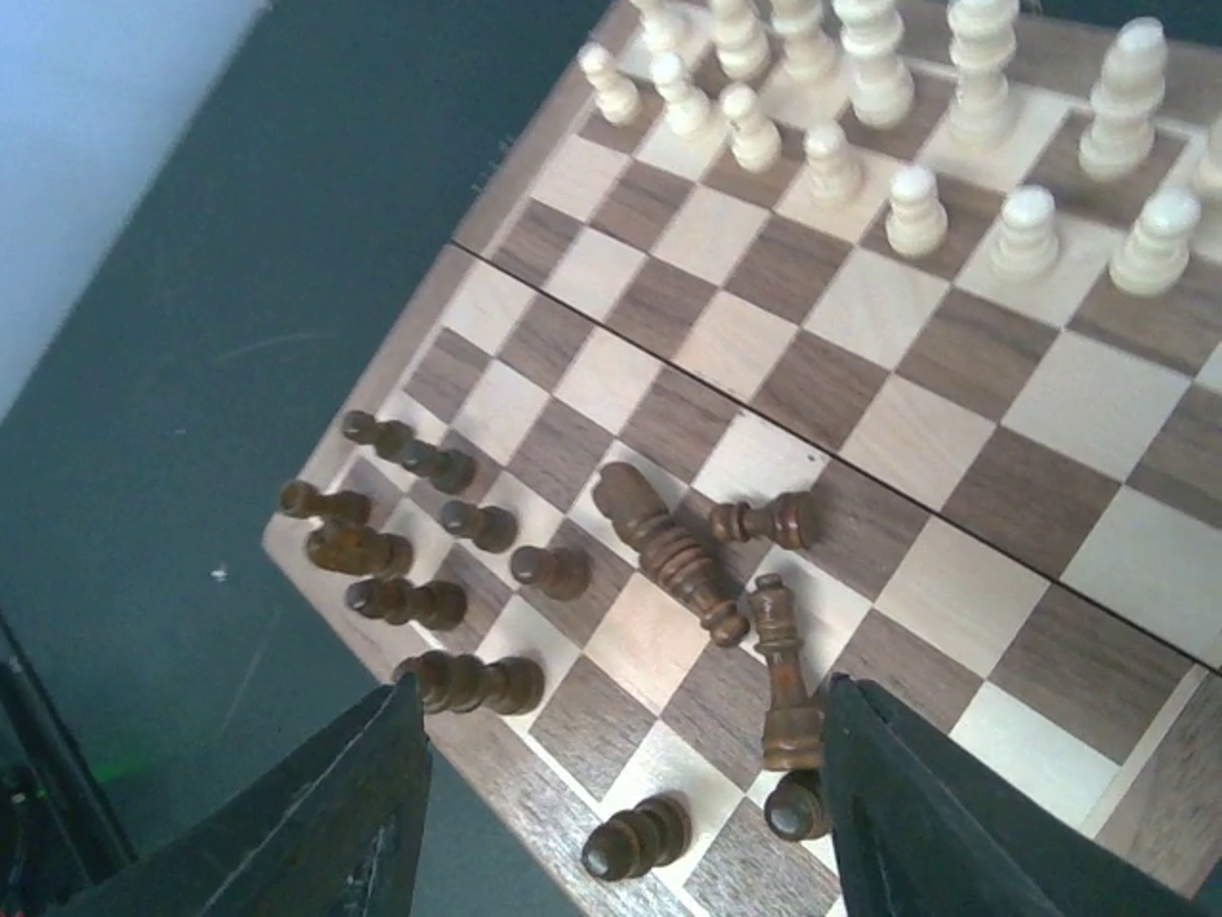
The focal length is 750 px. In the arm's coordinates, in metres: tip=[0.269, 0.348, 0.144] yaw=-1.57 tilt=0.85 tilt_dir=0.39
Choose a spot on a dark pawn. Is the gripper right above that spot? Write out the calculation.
Dark pawn: at (646, 835)
Going straight down, the gripper lands at: (785, 713)
Error right in the picture: about -0.034 m
Error up in the picture: about -0.028 m
Picture right, in the arm's axes = (cos(yaw), sin(yaw)) = (cos(-1.57), sin(-1.57)) = (0.001, -1.000)
Picture up, in the arm's axes = (-sin(yaw), cos(yaw)) = (1.000, 0.001)
Move = error right * picture right + error up * picture up = -0.034 * (0.001, -1.000) + (-0.028) * (1.000, 0.001) = (-0.028, 0.034) m
Target = tip + move = (0.269, 0.348) + (-0.028, 0.034) = (0.241, 0.382) m
Length of the move = sqrt((-0.028)^2 + 0.034^2) = 0.044 m
Lined up (within 0.02 m)? 0.044 >= 0.02, so no
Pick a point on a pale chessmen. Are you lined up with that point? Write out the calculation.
Pale chessmen: at (1148, 266)
Going straight down, the gripper lands at: (785, 713)
Error right in the picture: about 0.094 m
Error up in the picture: about 0.102 m
Picture right, in the arm's axes = (cos(yaw), sin(yaw)) = (cos(-1.57), sin(-1.57)) = (0.001, -1.000)
Picture up, in the arm's axes = (-sin(yaw), cos(yaw)) = (1.000, 0.001)
Move = error right * picture right + error up * picture up = 0.094 * (0.001, -1.000) + 0.102 * (1.000, 0.001) = (0.102, -0.094) m
Target = tip + move = (0.269, 0.348) + (0.102, -0.094) = (0.371, 0.254) m
Length of the move = sqrt(0.102^2 + (-0.094)^2) = 0.139 m
Lined up (within 0.02 m)? 0.139 >= 0.02, so no
